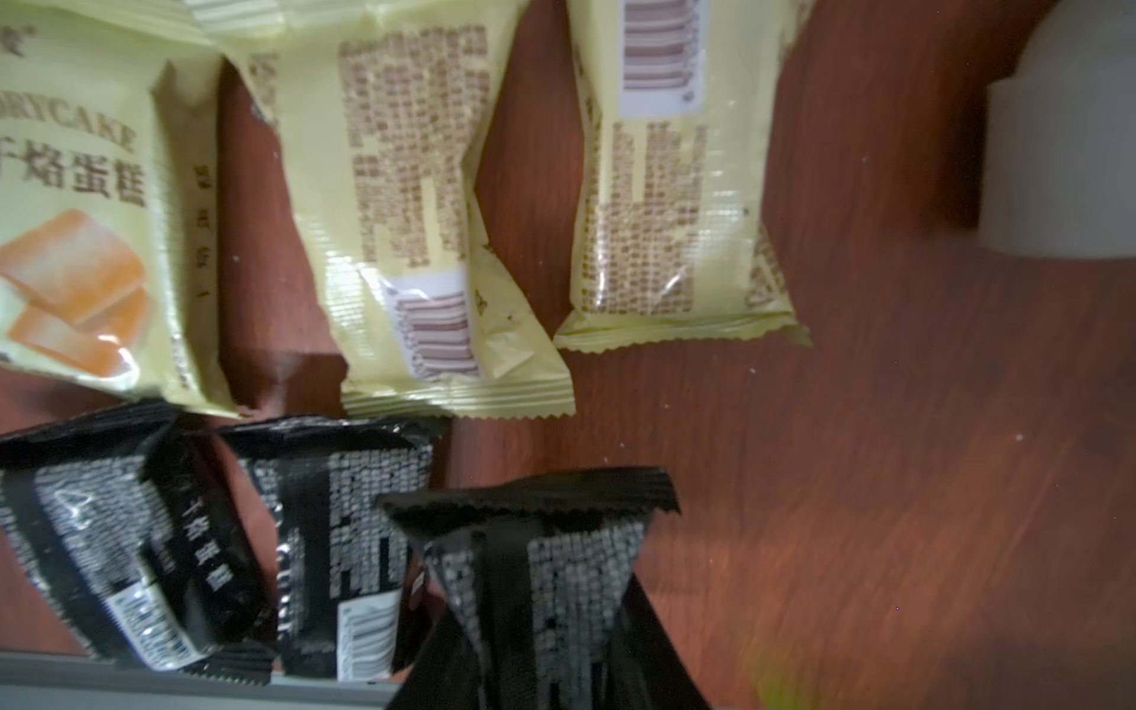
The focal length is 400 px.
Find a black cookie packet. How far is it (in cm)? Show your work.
Location: (321, 464)
Edge pixels: (325, 677), (332, 419)
Apparent size = √((332 − 325)² + (677 − 419)²) = 258 px
Physical size ≈ 6.1 cm
Distance from the camera = focal length × physical size / apparent size = 400 × 6.1 / 258 = 9.5 cm
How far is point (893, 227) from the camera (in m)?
0.093
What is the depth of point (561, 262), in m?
0.092
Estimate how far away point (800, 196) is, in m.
0.091
